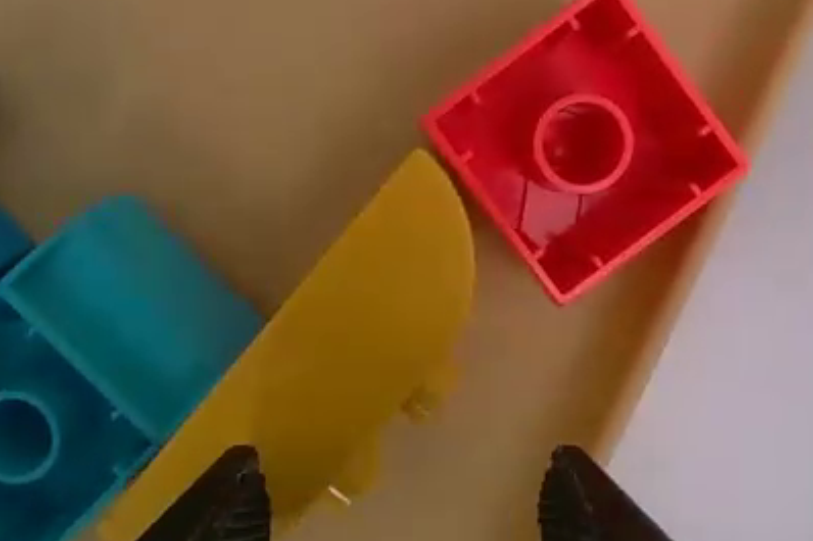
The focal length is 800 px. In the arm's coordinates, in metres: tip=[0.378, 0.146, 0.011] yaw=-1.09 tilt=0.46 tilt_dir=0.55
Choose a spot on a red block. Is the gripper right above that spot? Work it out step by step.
Red block: at (585, 139)
Where the gripper would land: (408, 414)
Offset right in the picture ≈ 0.026 m
Offset up in the picture ≈ 0.044 m
Picture right, in the arm's axes = (cos(yaw), sin(yaw)) = (cos(-1.09), sin(-1.09)) = (0.462, -0.887)
Picture up, in the arm's axes = (-sin(yaw), cos(yaw)) = (0.887, 0.462)
Move = offset right × picture right + offset up × picture up = 0.026 × (0.462, -0.887) + 0.044 × (0.887, 0.462) = (0.051, -0.003) m
New position = tip + move = (0.378, 0.146) + (0.051, -0.003) = (0.429, 0.143) m
Length of the move = √(0.051² + (-0.003)²) = 0.051 m
Lined up (within 0.02 m)? 0.051 ≥ 0.02, so no
